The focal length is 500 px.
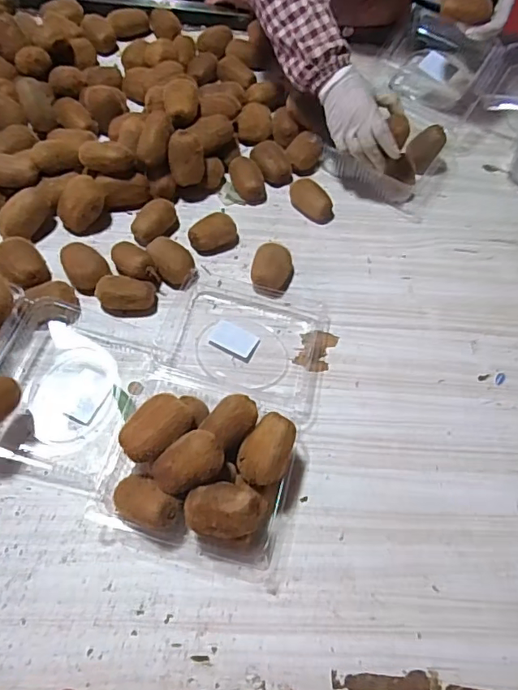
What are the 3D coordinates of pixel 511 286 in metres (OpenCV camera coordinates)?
(0.369, -0.086, 0.732)

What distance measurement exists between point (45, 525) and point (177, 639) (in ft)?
0.610

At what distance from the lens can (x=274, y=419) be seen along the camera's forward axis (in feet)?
1.754

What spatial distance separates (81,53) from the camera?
0.853 meters

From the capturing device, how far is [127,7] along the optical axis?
91.6cm

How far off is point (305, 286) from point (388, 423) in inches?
8.74

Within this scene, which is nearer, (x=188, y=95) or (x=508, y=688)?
(x=508, y=688)

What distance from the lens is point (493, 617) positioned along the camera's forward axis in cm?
53.2

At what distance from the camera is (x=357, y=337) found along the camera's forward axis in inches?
26.67

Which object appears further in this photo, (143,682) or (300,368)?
(300,368)

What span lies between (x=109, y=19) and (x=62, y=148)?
0.355 meters

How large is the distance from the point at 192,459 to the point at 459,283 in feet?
1.563

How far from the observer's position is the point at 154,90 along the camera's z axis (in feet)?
2.470

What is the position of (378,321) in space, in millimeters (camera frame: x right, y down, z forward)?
(166, -32, 692)

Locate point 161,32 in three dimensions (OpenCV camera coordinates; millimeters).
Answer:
(-181, -581, 929)

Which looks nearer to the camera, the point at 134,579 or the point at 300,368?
the point at 134,579

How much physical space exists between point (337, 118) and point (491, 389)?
43.3 cm

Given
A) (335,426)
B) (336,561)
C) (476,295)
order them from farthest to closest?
(476,295), (335,426), (336,561)

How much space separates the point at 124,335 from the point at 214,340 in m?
0.118

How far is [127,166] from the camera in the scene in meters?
0.697

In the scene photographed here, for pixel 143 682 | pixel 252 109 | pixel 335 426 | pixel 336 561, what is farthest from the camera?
pixel 252 109

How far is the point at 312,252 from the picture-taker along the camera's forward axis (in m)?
0.735

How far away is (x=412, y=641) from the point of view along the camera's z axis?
1.692 ft
